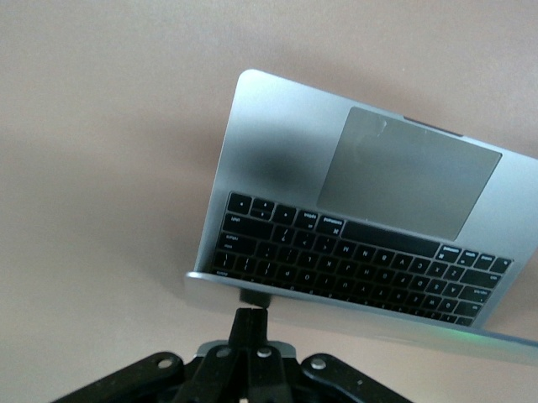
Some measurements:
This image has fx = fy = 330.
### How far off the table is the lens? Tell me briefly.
It's 250 millimetres up.

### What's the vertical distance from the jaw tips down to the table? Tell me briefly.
The tips are 123 millimetres up.

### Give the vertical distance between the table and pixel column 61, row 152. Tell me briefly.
Its height is 0 millimetres.

